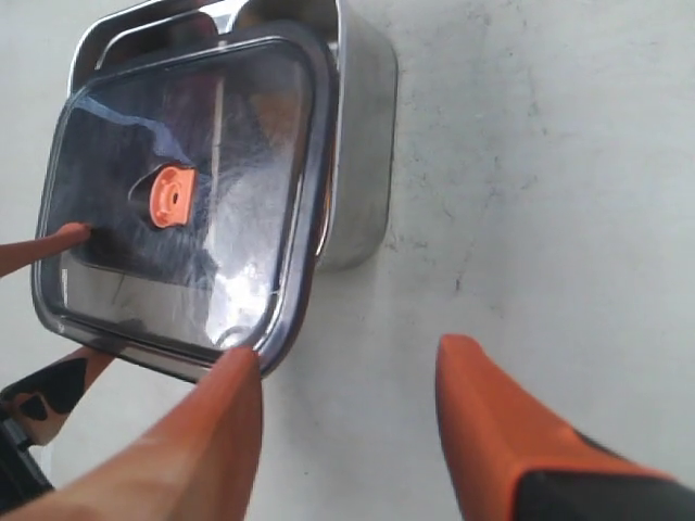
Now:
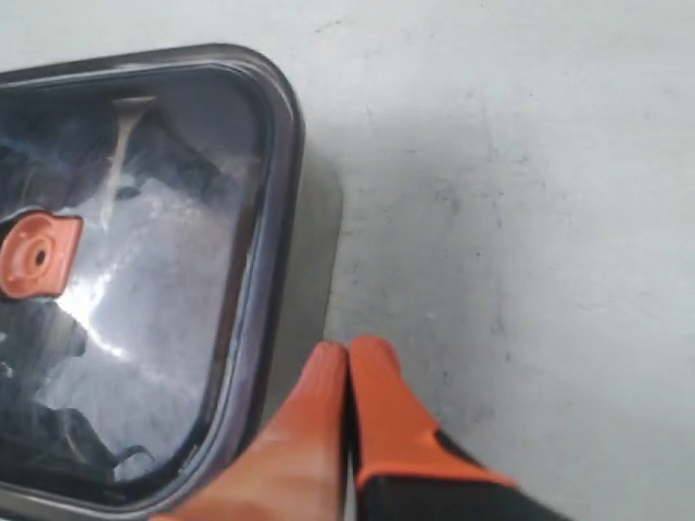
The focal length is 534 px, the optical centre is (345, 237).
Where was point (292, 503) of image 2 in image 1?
on the gripper
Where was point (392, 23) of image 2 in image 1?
out of view
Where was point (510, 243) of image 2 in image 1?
[533, 46]
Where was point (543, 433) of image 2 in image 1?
[575, 187]
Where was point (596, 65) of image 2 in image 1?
out of view
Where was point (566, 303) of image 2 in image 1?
[583, 80]
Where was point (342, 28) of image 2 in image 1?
out of view
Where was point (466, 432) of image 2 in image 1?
[515, 204]
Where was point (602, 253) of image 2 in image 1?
[609, 30]
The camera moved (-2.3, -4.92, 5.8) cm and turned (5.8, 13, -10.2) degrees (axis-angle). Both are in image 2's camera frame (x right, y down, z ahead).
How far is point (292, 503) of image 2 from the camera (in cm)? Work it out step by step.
Same point in image 1: it moves with the camera, so can't triangulate
Depth by eye ≈ 6.2 cm
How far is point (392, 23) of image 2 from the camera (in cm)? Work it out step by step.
Same point in image 1: out of view, so can't triangulate
Depth by eye ≈ 23.4 cm
